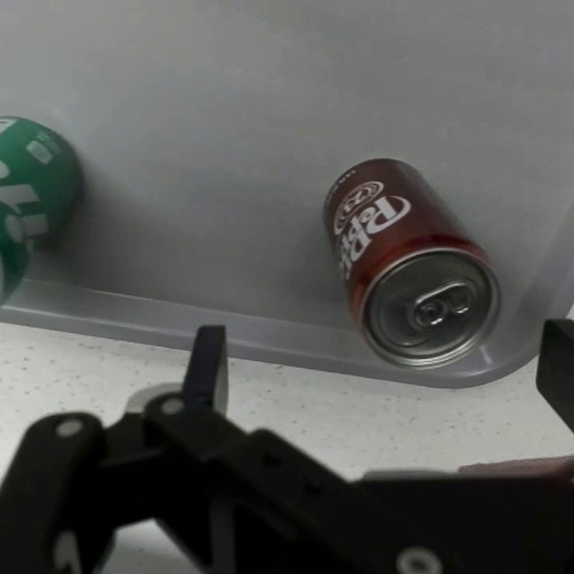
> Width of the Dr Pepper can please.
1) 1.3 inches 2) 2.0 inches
2) 2.0 inches
